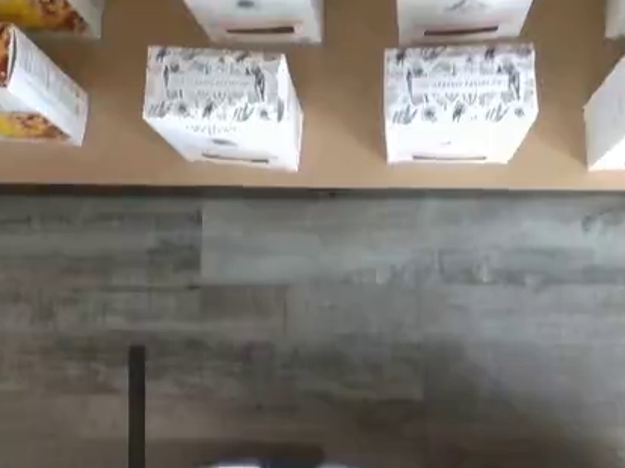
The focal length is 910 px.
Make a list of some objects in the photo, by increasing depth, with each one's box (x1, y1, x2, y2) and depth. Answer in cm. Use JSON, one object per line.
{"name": "white yellow food box", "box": [383, 44, 539, 163], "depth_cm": 74.7}
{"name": "white yellow food box", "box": [143, 47, 303, 171], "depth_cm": 78.0}

